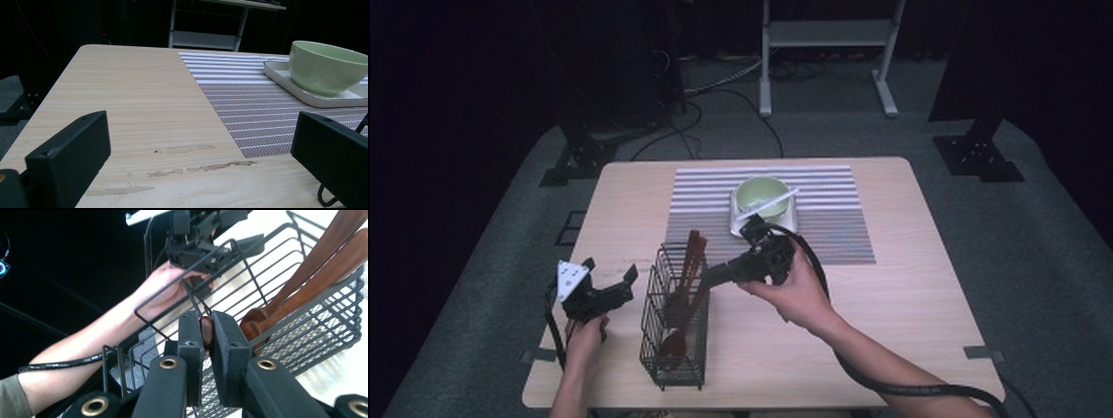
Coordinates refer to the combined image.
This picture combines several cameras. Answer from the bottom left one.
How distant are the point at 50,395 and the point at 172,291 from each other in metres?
0.259

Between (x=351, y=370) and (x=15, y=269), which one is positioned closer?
(x=351, y=370)

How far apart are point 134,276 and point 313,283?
46.00 inches

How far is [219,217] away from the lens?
33.2 centimetres

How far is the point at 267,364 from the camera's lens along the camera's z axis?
7.0 cm

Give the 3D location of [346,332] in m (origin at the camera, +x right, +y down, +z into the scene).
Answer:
(0.165, 0.019, 0.222)

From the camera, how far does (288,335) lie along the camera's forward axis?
0.265m

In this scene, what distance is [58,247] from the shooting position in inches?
39.62

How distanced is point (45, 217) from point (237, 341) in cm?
109.3

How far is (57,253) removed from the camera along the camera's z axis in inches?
40.36

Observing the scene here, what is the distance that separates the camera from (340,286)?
13.8 cm

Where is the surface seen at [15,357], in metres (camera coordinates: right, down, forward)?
(-0.780, 0.203, 1.002)

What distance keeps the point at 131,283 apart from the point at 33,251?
1.612ft

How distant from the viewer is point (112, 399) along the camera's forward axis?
0.058 metres

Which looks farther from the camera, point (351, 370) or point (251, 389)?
point (351, 370)

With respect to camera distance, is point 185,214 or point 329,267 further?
point 185,214

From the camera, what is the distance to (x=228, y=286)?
1.200ft
